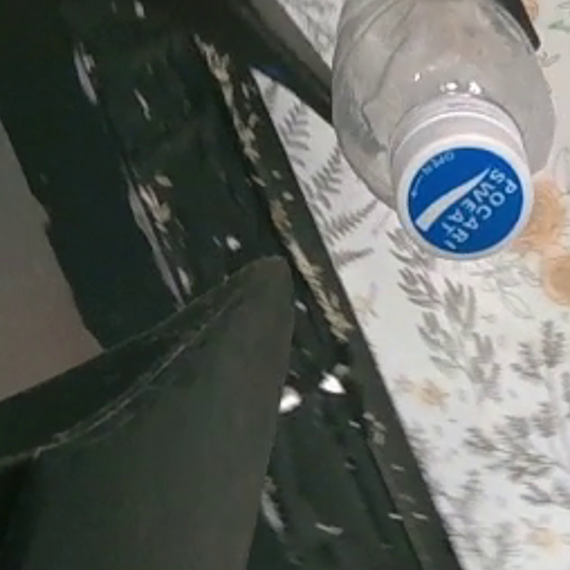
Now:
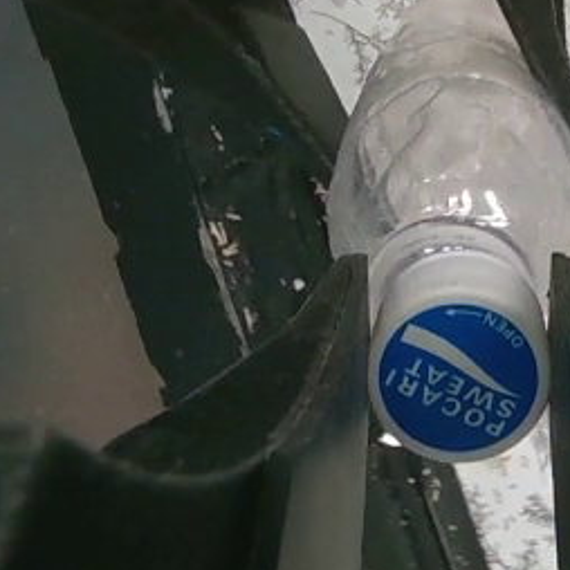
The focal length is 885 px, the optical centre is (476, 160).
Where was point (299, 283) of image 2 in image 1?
[233, 242]
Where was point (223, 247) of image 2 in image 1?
[154, 211]
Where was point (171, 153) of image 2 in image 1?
[97, 123]
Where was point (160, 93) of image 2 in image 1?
[82, 63]
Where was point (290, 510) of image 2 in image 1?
on the gripper
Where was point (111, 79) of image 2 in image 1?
[30, 53]
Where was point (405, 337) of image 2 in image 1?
moved
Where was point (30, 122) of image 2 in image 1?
out of view
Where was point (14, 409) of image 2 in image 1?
out of view
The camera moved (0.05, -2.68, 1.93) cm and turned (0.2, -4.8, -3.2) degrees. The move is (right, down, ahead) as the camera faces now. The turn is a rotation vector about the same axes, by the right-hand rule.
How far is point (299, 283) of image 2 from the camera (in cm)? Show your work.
Match in image 1: (233, 242)
Lens distortion: small
Corrected for the turn = (233, 242) rotated by (-0.2, 4.8, 3.2) degrees = (307, 232)
Shift in y = 232 - 283 = -51 px
Pixels from centre = 232 - 160 = 72 px
Depth = (focal length * move down - pixels from centre * move ahead) / shift = (885 * (-2.68) - 72 * 1.93) / (-51) = (-2371.8 - 138.96) / (-51) = -2510.76 / (-51) = 49.2 cm
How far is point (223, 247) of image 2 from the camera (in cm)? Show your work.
Match in image 1: (154, 211)
Lens distortion: small
Corrected for the turn = (154, 211) rotated by (-0.2, 4.8, 3.2) degrees = (233, 197)
Shift in y = 197 - 247 = -50 px
Pixels from centre = 197 - 160 = 37 px
Depth = (focal length * move down - pixels from centre * move ahead) / shift = (885 * (-2.68) - 37 * 1.93) / (-50) = (-2371.8 - 71.41) / (-50) = -2443.21 / (-50) = 48.9 cm
